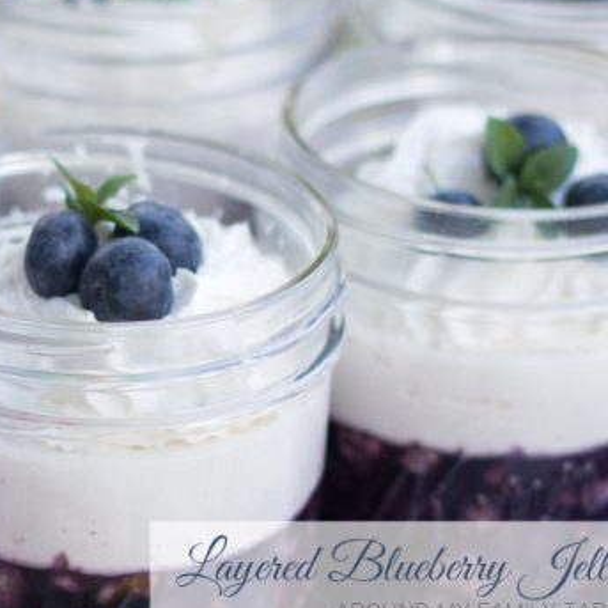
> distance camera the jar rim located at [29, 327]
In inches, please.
The jar rim located at [29, 327] sits about 14.6 in away.
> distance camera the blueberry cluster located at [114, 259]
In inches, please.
The blueberry cluster located at [114, 259] sits about 15.0 in away.
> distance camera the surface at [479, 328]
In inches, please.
The surface at [479, 328] sits about 16.1 in away.
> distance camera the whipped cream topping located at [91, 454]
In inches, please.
The whipped cream topping located at [91, 454] sits about 14.6 in away.
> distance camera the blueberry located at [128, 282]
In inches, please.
The blueberry located at [128, 282] sits about 14.9 in away.
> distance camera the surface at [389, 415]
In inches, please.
The surface at [389, 415] sits about 16.4 in away.
